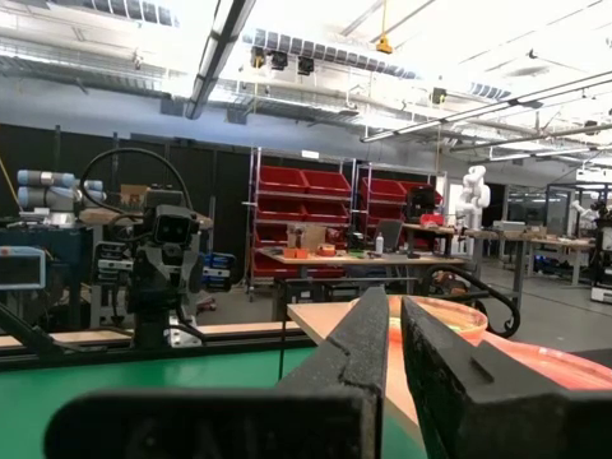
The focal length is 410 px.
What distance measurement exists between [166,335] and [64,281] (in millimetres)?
2219

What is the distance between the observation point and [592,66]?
13.187 feet

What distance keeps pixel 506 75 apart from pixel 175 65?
342.7cm

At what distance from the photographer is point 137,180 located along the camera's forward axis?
4293 millimetres

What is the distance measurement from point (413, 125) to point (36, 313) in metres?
4.285

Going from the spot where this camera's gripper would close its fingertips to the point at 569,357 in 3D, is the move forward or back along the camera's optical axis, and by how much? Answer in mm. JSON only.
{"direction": "forward", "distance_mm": 200}

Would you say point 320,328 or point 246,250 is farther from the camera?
point 246,250

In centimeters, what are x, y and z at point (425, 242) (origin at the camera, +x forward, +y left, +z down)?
(419.1, -124.6, 13.9)

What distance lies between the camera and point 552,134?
504.8 cm

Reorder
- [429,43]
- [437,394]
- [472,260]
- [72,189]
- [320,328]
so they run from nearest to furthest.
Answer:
[437,394], [320,328], [72,189], [472,260], [429,43]

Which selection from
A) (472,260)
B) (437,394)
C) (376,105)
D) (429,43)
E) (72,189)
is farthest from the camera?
(376,105)

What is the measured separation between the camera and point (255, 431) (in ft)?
0.122

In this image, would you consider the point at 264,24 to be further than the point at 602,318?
No

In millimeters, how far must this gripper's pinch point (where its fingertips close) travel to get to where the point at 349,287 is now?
3205

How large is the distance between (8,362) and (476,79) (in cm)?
465.2

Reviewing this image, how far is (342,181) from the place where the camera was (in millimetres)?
4625

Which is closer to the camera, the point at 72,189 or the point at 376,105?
the point at 72,189

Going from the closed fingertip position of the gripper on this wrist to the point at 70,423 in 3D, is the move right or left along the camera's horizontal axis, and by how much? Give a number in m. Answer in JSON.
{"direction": "left", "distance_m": 0.043}

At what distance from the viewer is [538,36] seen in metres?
3.718

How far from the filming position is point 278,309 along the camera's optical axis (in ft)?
10.427

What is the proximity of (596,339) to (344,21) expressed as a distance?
3.645 meters

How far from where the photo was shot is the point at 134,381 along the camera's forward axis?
628 millimetres

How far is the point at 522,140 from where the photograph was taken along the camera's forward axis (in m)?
5.174

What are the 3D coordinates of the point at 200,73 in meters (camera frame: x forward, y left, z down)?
(3.752, 0.917, -1.382)

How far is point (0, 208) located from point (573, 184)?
608.3cm

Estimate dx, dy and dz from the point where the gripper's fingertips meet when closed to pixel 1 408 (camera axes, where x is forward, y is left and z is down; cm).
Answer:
(43.3, 39.1, 20.0)

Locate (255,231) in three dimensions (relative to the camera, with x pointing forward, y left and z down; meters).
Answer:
(4.267, 0.496, 0.019)
